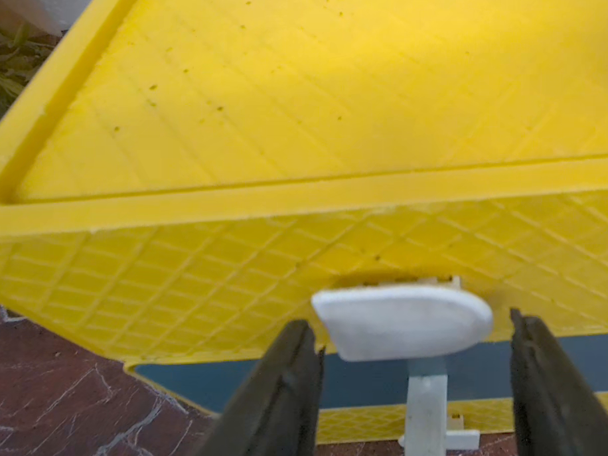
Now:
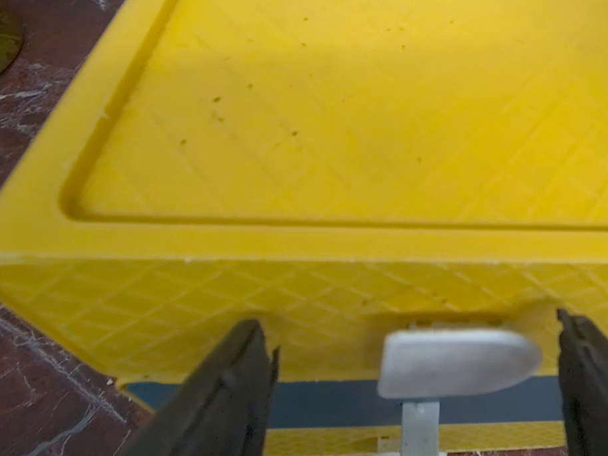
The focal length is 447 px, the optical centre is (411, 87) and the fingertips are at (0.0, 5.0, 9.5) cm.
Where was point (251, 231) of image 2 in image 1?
[160, 197]
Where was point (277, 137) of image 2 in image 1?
[202, 113]
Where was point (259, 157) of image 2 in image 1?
[185, 132]
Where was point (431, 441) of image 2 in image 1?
[432, 411]
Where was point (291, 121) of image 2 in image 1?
[219, 98]
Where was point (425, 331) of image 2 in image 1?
[351, 290]
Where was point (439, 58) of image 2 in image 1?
[377, 16]
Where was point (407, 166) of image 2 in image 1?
[327, 126]
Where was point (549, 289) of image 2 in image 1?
[481, 234]
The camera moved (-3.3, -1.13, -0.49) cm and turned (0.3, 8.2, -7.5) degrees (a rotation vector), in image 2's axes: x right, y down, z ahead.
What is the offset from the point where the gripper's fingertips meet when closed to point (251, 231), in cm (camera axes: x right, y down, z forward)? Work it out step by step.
Match in image 1: (160, 197)
Lens distortion: small
Without the rotation = (160, 197) rotated by (-0.3, -8.2, 7.5) degrees = (53, 169)
Parallax in x = 53 - 251 = -198 px
Pixels from centre = 53 - 411 = -358 px
Depth = (focal length * move right - pixels from centre * move ahead) / parallax = (447 * (-3.3) - (-358) * (-0.49)) / (-198) = (-1475.1 - 175.42) / (-198) = -1650.52 / (-198) = 8.3 cm
Right of the camera: about -3.0 cm
Down from the camera: about 2.5 cm
Offset = (right, down, depth) - fingertips = (-3.0, 2.5, 8.3) - (0.0, 5.0, 9.5) = (-3.0, -2.5, -1.2) cm
If I closed now, would that point be between the fingertips? no
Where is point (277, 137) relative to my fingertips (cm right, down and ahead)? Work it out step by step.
Match in image 1: (202, 113)
Lens distortion: small
Without the rotation = (202, 113) rotated by (-0.3, -8.2, 7.5) degrees = (116, 83)
Parallax in x = 116 - 277 = -161 px
Pixels from centre = 116 - 411 = -295 px
Depth = (focal length * move right - pixels from centre * move ahead) / parallax = (447 * (-3.3) - (-295) * (-0.49)) / (-161) = (-1475.1 - 144.55) / (-161) = -1619.65 / (-161) = 10.1 cm
Right of the camera = (x - centre x) * depth / focal length = (277 - 411) * 10.1 / 447 = -3.0 cm
Down from the camera = (y - centre y) * depth / focal length = (137 - 87) * 10.1 / 447 = 1.1 cm
Offset = (right, down, depth) - fingertips = (-3.0, 1.1, 10.1) - (0.0, 5.0, 9.5) = (-3.0, -3.9, 0.6) cm
If I closed now, would that point be between the fingertips? no
